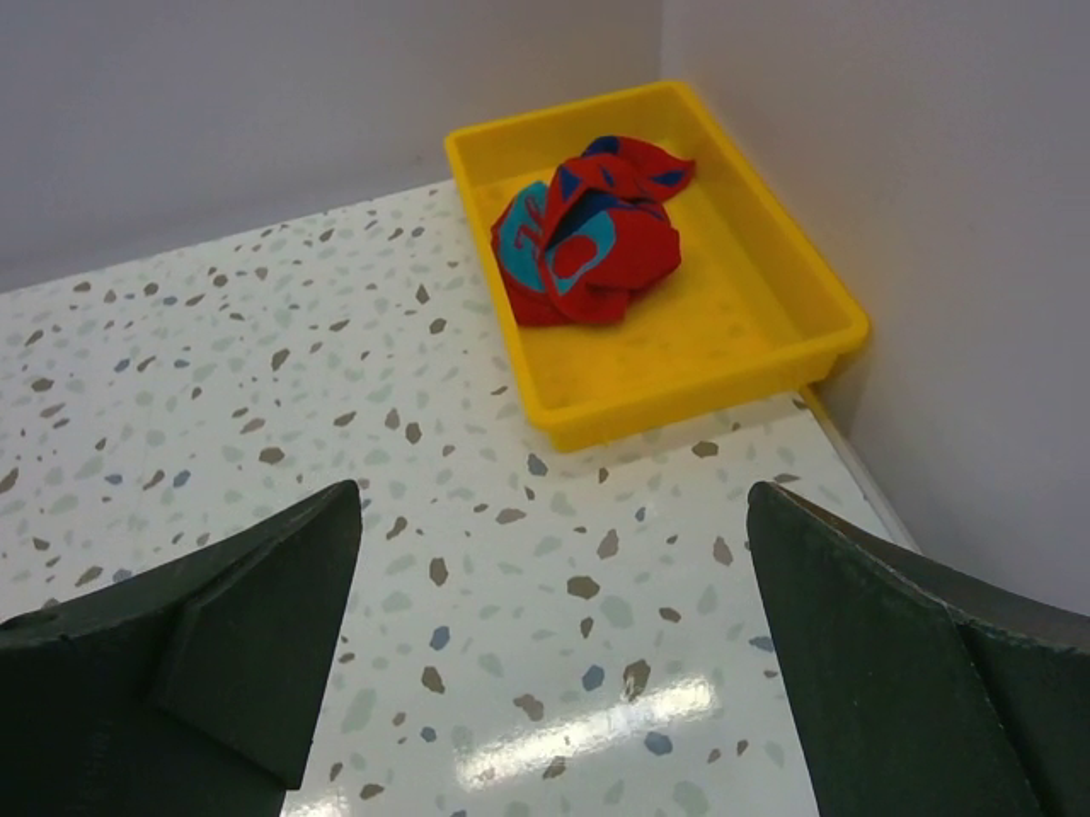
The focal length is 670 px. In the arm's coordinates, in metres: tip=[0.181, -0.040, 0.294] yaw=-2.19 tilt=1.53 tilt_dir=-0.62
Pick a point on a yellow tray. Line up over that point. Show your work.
Yellow tray: at (751, 322)
Spot straight below the gripper: (607, 759)
Error right in the picture: about 0.135 m
Error up in the picture: about 0.324 m
Picture right, in the arm's axes = (cos(yaw), sin(yaw)) = (cos(-2.19), sin(-2.19)) = (-0.580, -0.814)
Picture up, in the arm's axes = (-sin(yaw), cos(yaw)) = (0.814, -0.580)
Move = error right * picture right + error up * picture up = 0.135 * (-0.580, -0.814) + 0.324 * (0.814, -0.580) = (0.185, -0.298) m
Target = tip + move = (0.181, -0.040) + (0.185, -0.298) = (0.366, -0.338) m
Distance to move = sqrt(0.185^2 + (-0.298)^2) = 0.351 m
Lined up before the move (within 0.02 m)? 0.351 >= 0.02, so no
